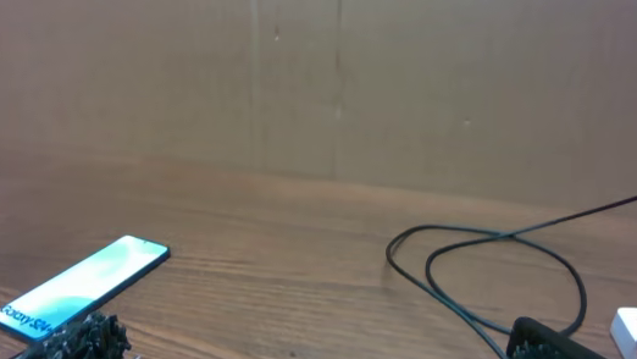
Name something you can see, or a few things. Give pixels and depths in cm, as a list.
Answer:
- brown wall (334, 72): 60.6 cm

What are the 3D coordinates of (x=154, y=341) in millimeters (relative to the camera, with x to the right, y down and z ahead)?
(-142, 140, 336)

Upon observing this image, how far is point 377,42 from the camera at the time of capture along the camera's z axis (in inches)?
22.58

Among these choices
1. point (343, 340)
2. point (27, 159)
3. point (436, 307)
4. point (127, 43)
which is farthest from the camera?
point (27, 159)

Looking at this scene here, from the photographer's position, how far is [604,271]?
42.7 cm

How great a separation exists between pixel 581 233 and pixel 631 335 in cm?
21.9

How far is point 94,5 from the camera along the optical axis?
0.694 meters

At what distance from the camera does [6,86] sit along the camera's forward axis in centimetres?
82.0

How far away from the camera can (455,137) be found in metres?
0.583

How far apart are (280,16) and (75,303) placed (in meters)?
0.467

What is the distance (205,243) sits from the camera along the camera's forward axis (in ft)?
1.576

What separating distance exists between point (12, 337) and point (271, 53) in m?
0.484

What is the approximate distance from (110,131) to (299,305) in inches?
23.49

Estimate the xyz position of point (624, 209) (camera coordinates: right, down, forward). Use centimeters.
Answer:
(42.4, 4.2, 54.4)

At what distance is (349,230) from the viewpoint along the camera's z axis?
1.678 feet

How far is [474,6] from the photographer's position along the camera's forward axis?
52.3 cm

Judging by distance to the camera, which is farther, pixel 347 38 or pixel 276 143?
pixel 276 143

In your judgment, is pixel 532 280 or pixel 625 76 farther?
pixel 625 76
